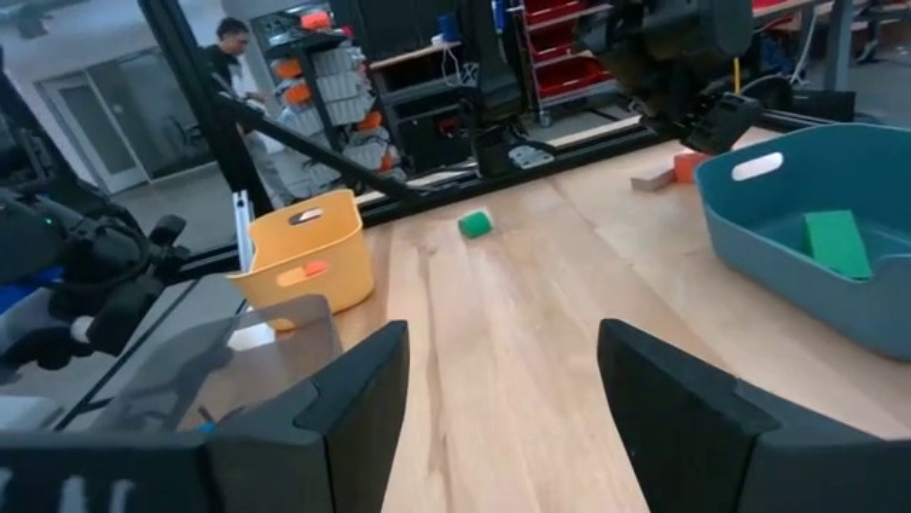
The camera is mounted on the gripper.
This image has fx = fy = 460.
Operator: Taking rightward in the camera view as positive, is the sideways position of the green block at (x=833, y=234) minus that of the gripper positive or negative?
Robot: positive
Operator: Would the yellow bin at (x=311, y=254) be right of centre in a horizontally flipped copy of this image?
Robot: yes
